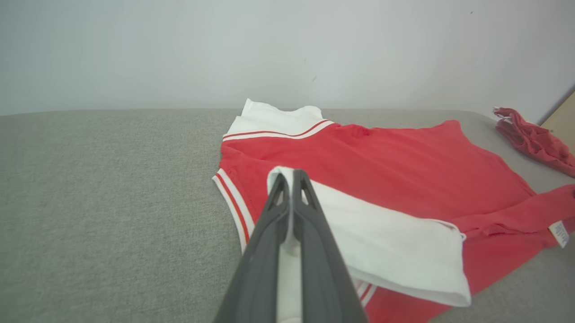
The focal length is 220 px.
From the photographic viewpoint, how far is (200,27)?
0.385m

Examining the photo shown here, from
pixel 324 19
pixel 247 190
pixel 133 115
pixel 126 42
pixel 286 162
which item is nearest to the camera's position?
pixel 247 190

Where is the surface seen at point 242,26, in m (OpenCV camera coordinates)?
(-0.085, -0.273, 0.404)

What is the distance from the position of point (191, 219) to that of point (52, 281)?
9.7cm

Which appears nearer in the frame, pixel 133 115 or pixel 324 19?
pixel 133 115

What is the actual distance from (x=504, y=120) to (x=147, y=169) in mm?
670

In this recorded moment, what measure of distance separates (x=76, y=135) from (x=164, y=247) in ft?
0.673

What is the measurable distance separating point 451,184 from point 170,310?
12.90 inches

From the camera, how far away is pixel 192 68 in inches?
16.79

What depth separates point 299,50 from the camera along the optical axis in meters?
0.464

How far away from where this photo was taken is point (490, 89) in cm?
71.4

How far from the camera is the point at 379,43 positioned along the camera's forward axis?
1.652ft

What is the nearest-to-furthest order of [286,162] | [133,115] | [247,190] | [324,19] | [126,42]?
[247,190]
[286,162]
[133,115]
[126,42]
[324,19]

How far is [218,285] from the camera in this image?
15.6 centimetres

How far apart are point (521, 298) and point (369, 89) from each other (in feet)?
1.704

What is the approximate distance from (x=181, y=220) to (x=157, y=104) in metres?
0.368

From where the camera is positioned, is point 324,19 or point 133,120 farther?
point 324,19

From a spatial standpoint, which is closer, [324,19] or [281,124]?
[281,124]

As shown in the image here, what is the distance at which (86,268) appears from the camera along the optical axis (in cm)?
14.7

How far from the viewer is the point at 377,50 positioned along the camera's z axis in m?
0.514

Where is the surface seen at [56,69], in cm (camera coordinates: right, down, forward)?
(-40.4, -17.9, 35.6)

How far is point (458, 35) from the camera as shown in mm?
545

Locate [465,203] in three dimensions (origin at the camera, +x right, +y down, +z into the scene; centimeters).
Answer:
(21.5, 3.9, 25.7)
